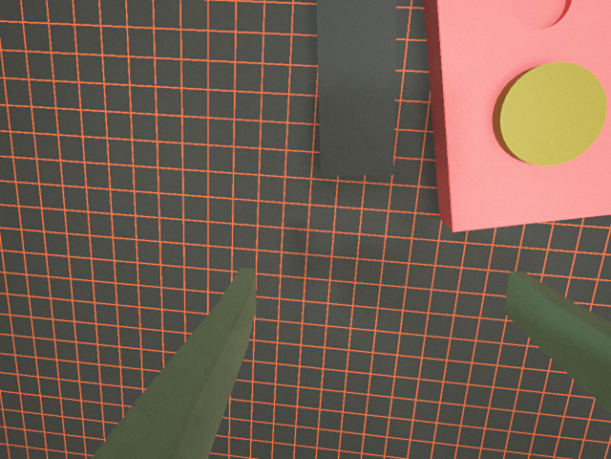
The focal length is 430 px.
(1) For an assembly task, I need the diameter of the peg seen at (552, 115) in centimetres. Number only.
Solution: 4.4
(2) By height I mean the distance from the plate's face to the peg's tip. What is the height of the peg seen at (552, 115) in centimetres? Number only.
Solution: 1.1
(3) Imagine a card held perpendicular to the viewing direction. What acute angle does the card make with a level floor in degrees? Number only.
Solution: 16
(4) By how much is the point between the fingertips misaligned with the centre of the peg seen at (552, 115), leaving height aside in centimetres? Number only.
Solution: 9.4
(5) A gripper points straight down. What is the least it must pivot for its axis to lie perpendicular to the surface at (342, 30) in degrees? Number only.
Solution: 0
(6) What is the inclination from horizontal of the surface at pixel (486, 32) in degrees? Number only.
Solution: 0
